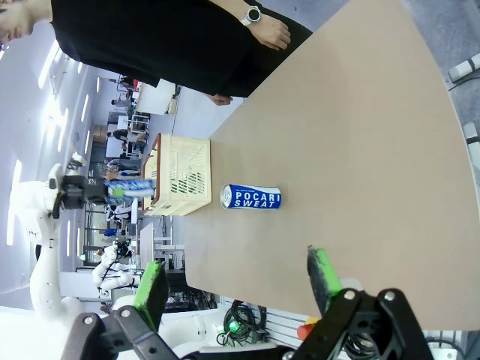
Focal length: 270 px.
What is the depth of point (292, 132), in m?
0.60
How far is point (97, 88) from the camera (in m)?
4.96
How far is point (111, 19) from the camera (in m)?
0.54
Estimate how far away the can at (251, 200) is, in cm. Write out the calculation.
Real size ~ 4.9 cm
Opposite edges: (251, 186), (251, 208)
Apparent size = 208 - 186 = 22 px
Distance from the camera = focal length * real size / apparent size = 270 * 4.9 / 22 = 60.1 cm
